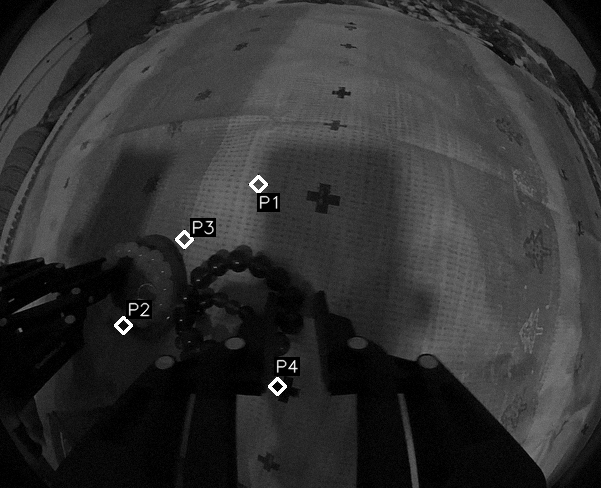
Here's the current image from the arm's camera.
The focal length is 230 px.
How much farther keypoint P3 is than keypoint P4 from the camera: 3 centimetres.
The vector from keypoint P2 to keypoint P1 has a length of 14 centimetres.
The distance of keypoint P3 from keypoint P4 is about 11 centimetres.
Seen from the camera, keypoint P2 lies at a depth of 12 centimetres.
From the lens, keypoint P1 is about 14 centimetres away.
